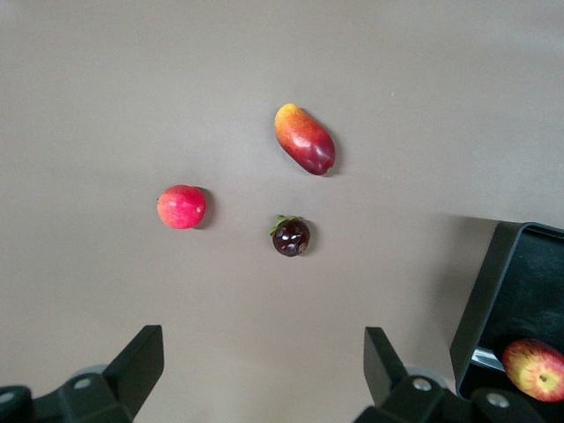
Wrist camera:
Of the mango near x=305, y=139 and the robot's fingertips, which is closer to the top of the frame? the mango near x=305, y=139
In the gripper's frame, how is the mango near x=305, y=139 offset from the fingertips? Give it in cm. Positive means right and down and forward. [4.0, -14.3, 35.0]
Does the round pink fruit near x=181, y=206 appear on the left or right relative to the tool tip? left
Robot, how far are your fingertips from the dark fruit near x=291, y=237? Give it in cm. 36.3
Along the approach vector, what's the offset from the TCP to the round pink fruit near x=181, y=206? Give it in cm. 39.9
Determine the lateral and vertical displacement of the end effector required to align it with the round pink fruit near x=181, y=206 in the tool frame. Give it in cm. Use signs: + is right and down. [-15.9, -4.2]
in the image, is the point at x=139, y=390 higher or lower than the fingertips lower
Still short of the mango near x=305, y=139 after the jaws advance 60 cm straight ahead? no
